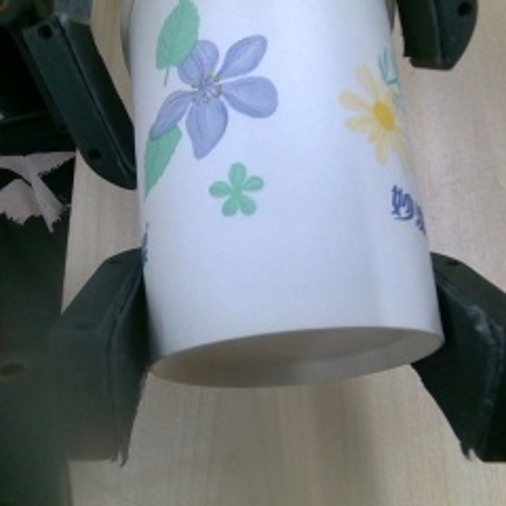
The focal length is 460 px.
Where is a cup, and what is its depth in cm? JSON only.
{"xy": [292, 294], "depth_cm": 5.8}
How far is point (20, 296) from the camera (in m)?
0.277
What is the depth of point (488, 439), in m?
0.070
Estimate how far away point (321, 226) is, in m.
0.061
